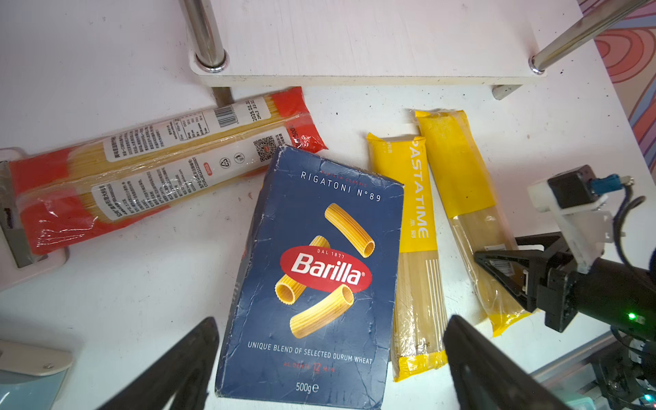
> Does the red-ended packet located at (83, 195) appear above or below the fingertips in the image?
above
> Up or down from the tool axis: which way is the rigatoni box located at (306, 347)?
down
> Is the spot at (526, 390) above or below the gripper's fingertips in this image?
below
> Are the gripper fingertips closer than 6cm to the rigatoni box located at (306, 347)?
no
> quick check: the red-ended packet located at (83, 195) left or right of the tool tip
left
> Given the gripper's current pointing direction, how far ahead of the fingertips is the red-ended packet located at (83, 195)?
roughly 5.0in
